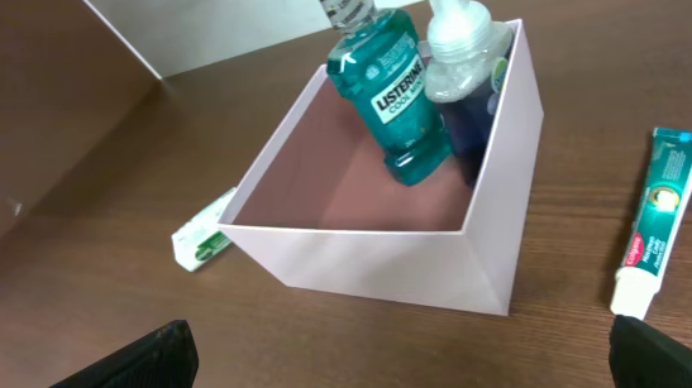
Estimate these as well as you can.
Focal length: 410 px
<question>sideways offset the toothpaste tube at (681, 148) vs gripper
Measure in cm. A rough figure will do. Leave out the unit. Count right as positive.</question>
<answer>19</answer>
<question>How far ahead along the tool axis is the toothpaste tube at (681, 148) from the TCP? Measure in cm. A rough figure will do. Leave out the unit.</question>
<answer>18</answer>
